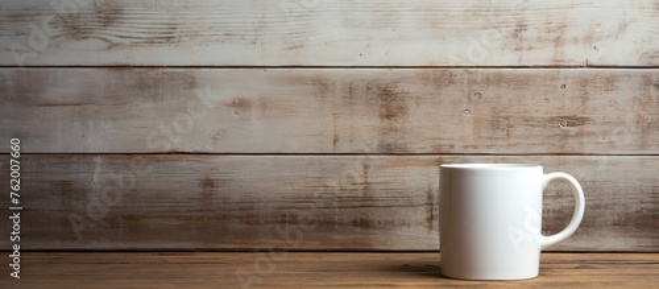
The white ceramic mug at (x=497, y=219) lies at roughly 106.0 centimeters from the camera.
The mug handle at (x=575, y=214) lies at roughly 109.5 centimeters from the camera.
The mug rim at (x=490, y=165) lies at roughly 110.7 centimeters from the camera.
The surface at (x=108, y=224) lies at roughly 127.4 centimeters from the camera.
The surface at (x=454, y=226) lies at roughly 107.5 centimeters from the camera.
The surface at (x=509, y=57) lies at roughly 126.1 centimeters from the camera.
